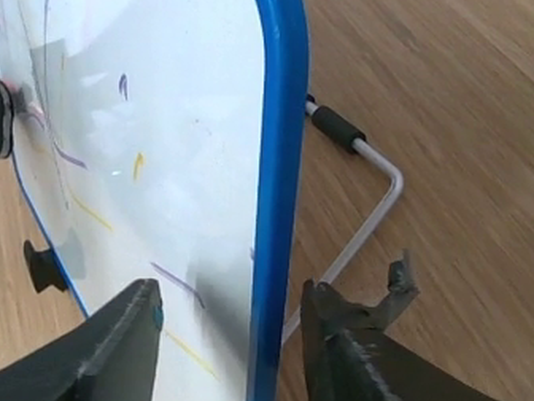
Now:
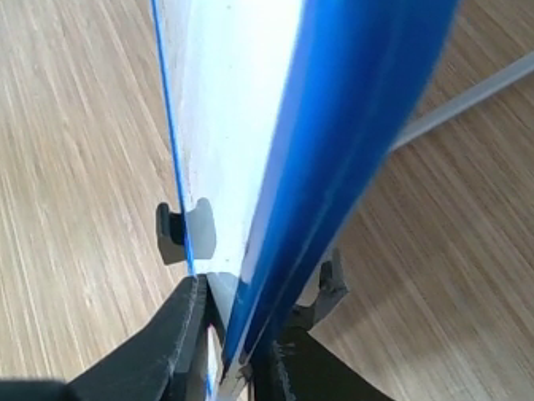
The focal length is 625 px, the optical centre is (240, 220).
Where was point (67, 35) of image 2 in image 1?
[22, 206]
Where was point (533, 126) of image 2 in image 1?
hidden
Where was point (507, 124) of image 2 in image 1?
hidden
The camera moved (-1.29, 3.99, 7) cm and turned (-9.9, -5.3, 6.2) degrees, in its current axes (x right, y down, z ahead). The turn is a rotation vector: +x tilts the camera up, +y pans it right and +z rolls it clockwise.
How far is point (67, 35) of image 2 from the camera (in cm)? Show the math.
Same point in image 1: (22, 206)
Lens distortion: small
With the camera's turn undone = (22, 206) rotated by (9.9, 5.3, -6.2) degrees = (76, 119)
Shift in y = 119 - 35 = 84 px
Pixels from centre = 119 - 220 = -101 px
Depth = (focal length × move down - pixels from centre × move ahead) / shift = (625 × 3.99 - (-101) × 7) / 84 = (2493.75 - (-707)) / 84 = 3200.75 / 84 = 38.1 cm
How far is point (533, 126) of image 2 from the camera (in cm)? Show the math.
Same point in image 1: hidden, so can't triangulate
Depth ≈ 16.5 cm
